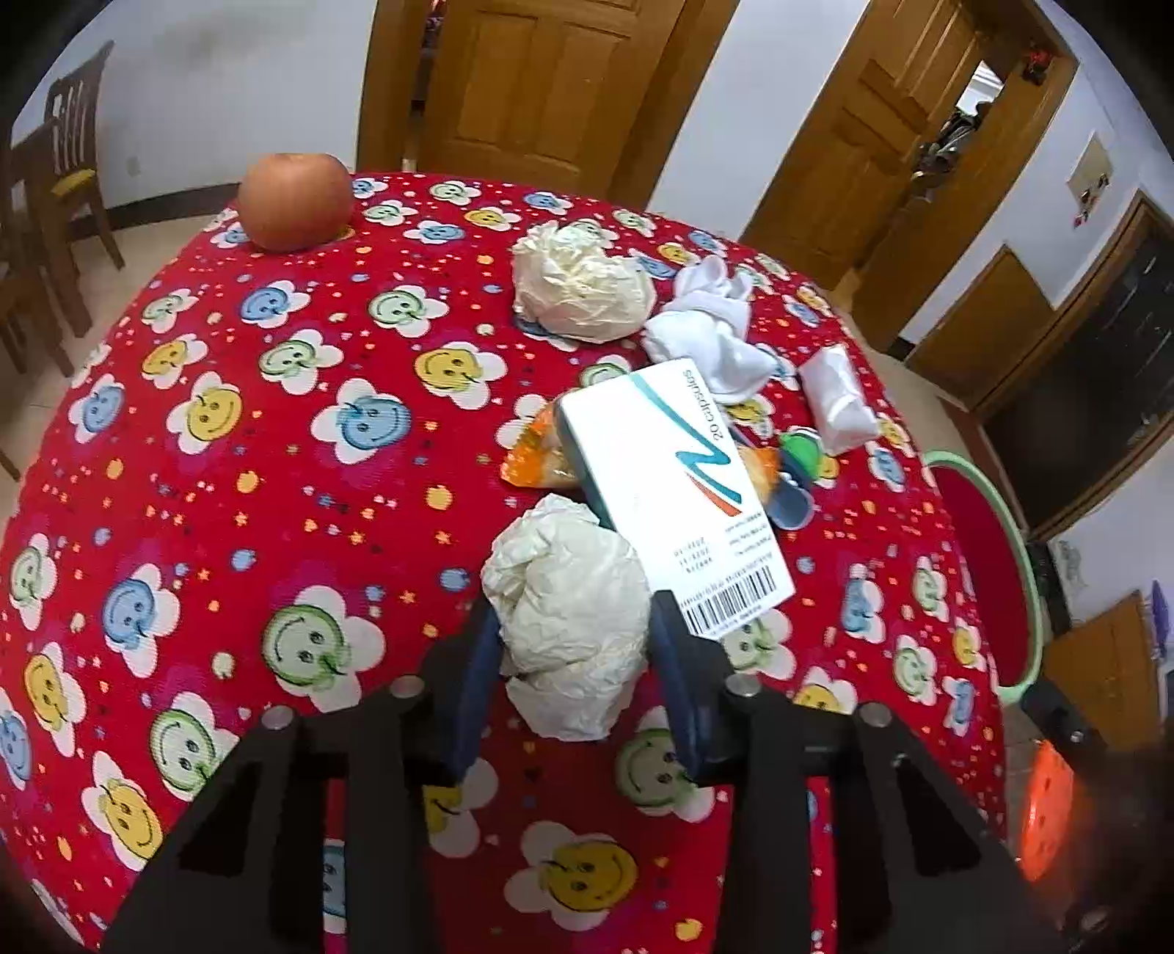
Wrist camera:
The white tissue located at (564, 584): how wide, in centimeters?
3.8cm.
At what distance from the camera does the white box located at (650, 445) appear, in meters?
0.134m.
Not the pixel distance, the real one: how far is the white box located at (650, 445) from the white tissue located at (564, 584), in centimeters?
5.3cm.
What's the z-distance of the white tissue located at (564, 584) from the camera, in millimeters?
103mm.
